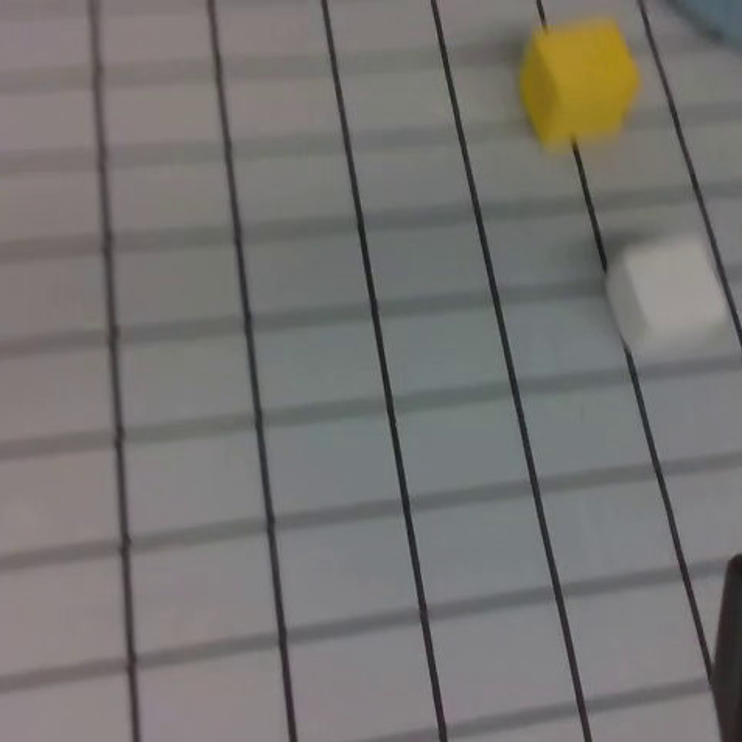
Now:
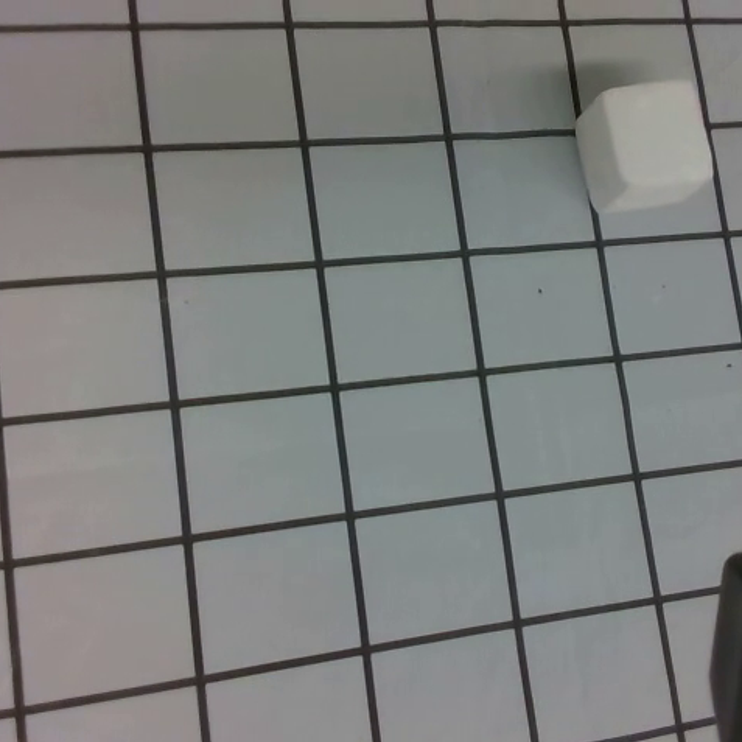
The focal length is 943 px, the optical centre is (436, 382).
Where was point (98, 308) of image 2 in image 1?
[212, 450]
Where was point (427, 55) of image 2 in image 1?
[474, 235]
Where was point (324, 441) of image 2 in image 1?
[400, 553]
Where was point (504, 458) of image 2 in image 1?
[561, 564]
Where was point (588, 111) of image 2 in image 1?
[614, 271]
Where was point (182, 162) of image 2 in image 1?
[277, 332]
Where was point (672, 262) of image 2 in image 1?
[700, 386]
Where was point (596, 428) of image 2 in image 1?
[643, 534]
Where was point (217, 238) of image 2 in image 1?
[306, 388]
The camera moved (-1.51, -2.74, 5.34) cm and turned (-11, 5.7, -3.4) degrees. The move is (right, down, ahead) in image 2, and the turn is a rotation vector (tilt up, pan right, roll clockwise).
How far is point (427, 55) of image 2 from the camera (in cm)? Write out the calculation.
Same point in image 1: (474, 235)
Lens distortion: small
Corrected for the turn = (474, 235) rotated by (11, -5.7, 3.4) degrees = (394, 41)
Shift in x = 394 − 427 = -33 px
Pixels from centre = 394 − 436 = -42 px
Depth = (focal length × move right − pixels from centre × move ahead) / shift = (943 × (-1.51) − (-42) × 5.34) / (-33) = (-1423.93 − (-224.28)) / (-33) = -1199.65 / (-33) = 36.4 cm
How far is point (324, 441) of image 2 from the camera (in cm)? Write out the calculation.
Same point in image 1: (400, 553)
Lens distortion: small
Corrected for the turn = (400, 553) rotated by (11, -5.7, 3.4) degrees = (302, 366)
Shift in y = 366 − 441 = -75 px
Pixels from centre = 366 − 382 = -16 px
Depth = (focal length × move down − pixels from centre × move ahead) / shift = (943 × (-2.74) − (-16) × 5.34) / (-75) = (-2583.82 − (-85.44)) / (-75) = -2498.38 / (-75) = 33.3 cm
